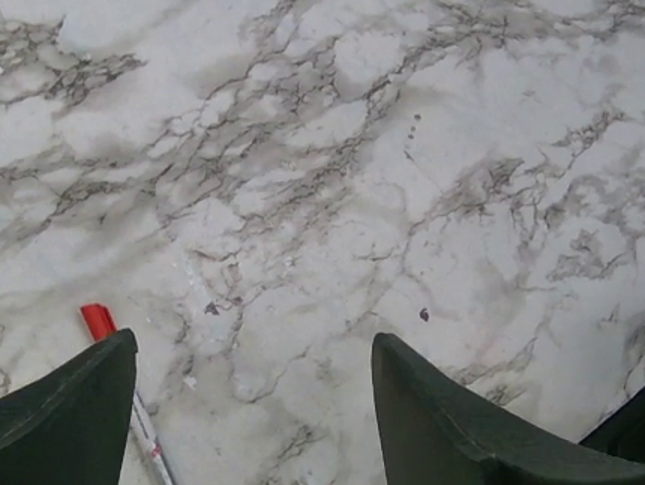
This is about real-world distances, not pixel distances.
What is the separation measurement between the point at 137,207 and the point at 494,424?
1.007ft

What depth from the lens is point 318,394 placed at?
14.57 inches

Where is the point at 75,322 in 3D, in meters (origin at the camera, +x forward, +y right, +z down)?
(0.323, -0.140, 0.045)

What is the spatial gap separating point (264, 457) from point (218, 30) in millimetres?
290

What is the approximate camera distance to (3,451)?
7.3 centimetres

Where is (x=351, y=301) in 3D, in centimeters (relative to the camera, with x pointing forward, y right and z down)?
(39.8, 1.9, 4.0)

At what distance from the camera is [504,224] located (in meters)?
0.472

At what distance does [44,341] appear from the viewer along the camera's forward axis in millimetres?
314

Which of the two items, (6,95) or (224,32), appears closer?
(6,95)

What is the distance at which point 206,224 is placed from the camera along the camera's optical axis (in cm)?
37.2

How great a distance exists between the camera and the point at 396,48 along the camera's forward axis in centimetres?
47.9

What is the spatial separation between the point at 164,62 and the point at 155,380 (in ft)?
0.689

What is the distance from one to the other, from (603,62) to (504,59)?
12.1cm

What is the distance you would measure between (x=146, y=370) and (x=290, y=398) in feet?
0.296

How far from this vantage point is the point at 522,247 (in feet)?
1.551

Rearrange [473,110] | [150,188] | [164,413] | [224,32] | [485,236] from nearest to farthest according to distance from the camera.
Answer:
[164,413] < [150,188] < [224,32] < [485,236] < [473,110]

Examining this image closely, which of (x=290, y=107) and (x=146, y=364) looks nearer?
(x=146, y=364)

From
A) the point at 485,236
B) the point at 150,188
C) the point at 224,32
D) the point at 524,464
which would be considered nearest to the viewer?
the point at 524,464

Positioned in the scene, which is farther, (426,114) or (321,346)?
(426,114)

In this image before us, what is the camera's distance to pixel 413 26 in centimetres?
49.3

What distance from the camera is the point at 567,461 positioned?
70mm

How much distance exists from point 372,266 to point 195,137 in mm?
148

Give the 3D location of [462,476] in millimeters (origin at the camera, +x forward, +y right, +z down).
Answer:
(76, 18, 30)
